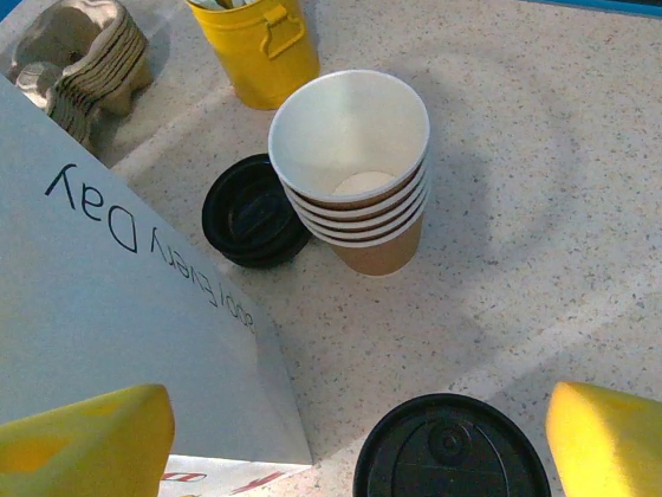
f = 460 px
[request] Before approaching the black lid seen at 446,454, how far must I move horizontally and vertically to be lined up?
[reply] Right by 0.041 m and down by 0.107 m
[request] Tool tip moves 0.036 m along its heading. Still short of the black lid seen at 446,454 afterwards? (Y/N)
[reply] Y
